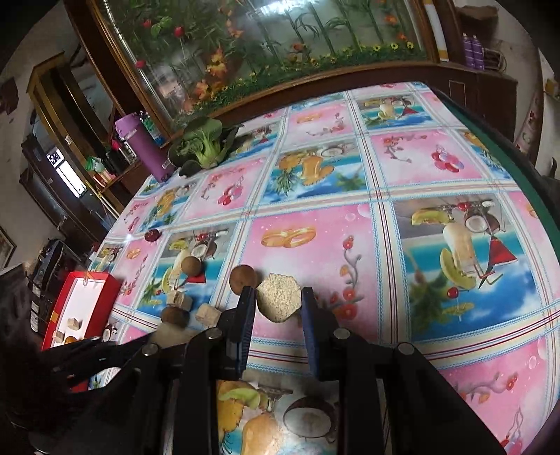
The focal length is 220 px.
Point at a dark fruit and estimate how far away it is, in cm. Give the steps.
Position in the image: (242, 275)
Edge pixels: (229, 284), (255, 272)
Apparent span = √((255 - 229)² + (284 - 272)²) = 29 px
Real span ≈ 2.3 cm
Depth = focal length · real span / apparent span = 220 · 2.3 / 29 = 17.4 cm
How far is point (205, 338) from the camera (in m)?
0.07
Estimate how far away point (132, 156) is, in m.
1.44
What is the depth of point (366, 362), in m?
0.06
